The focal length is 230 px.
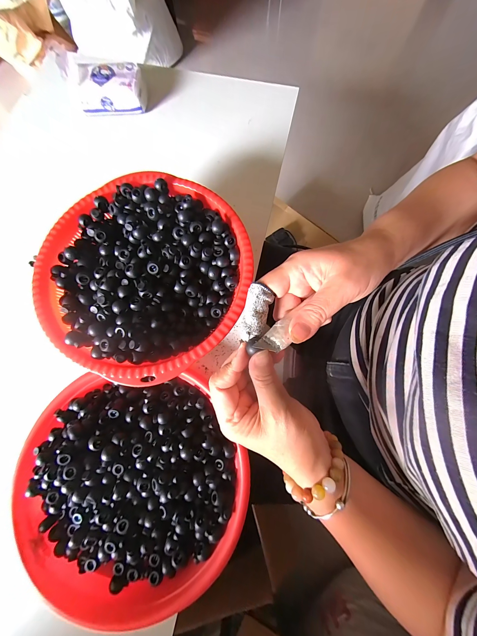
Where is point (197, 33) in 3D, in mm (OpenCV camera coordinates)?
(-281, -1934, 1565)

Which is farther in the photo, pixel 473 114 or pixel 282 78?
pixel 282 78

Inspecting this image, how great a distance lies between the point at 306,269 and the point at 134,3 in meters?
1.35

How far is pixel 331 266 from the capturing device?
0.579 feet

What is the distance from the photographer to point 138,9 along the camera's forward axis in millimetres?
864

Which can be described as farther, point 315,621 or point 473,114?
point 315,621

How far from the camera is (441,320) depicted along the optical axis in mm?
170

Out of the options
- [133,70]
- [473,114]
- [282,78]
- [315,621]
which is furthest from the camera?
[282,78]

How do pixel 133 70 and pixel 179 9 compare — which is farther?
pixel 179 9

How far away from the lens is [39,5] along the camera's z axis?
3.175 ft

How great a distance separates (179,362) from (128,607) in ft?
0.81

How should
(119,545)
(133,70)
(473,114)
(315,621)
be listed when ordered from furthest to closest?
(315,621) → (473,114) → (133,70) → (119,545)

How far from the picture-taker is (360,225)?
972mm

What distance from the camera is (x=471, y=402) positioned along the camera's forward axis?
0.472 feet

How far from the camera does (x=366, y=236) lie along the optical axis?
189mm

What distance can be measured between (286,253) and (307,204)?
2.177 feet

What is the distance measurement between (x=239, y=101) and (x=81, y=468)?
0.61 m

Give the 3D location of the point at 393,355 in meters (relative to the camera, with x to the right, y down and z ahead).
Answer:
(0.155, 0.037, 0.231)

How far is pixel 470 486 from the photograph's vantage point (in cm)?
13.4

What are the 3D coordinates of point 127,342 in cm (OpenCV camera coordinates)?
(-11.2, 2.4, 23.2)

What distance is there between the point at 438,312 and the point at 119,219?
32.8cm

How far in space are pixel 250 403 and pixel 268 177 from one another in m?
0.38

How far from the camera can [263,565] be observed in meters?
0.52
